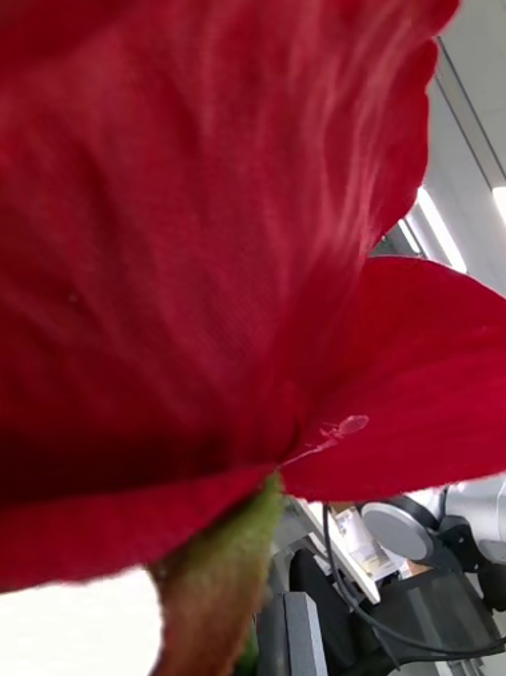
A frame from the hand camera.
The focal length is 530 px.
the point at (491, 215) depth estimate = 451.5 centimeters
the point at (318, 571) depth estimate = 233.2 centimeters
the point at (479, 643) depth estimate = 198.7 centimeters
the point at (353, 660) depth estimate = 199.3 centimeters
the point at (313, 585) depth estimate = 216.4 centimeters
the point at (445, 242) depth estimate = 547.1 centimeters
